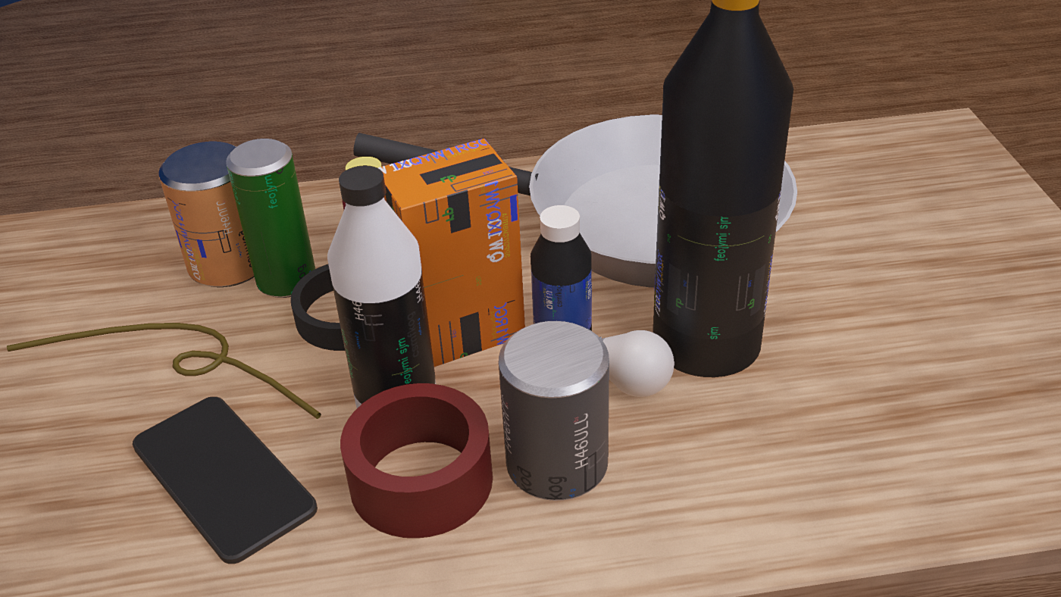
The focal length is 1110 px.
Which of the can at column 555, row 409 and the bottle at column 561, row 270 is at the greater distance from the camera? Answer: bottle
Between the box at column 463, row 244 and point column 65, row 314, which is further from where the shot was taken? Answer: point column 65, row 314
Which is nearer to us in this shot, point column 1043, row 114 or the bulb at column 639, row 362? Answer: bulb at column 639, row 362
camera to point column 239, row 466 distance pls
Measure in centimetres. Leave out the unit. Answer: 81.1
